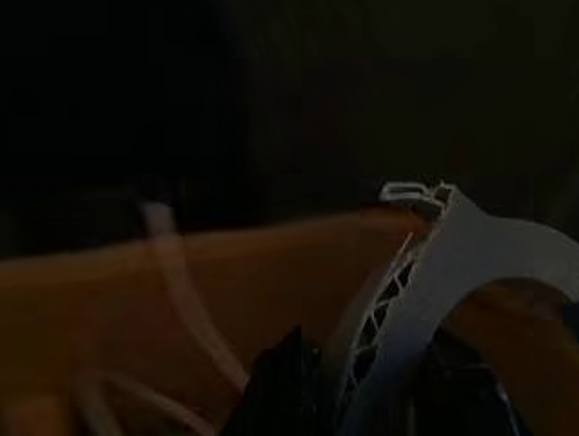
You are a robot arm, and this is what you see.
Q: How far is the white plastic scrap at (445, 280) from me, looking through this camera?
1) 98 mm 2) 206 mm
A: 1) 98 mm
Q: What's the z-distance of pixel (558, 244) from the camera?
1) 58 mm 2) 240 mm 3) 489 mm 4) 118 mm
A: 4) 118 mm
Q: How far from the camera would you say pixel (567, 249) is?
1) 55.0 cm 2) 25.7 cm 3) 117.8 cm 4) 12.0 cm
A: 4) 12.0 cm
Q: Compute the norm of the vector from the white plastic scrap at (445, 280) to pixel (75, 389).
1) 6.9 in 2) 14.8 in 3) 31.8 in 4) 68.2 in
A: 2) 14.8 in
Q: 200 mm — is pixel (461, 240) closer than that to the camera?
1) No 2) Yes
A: 2) Yes
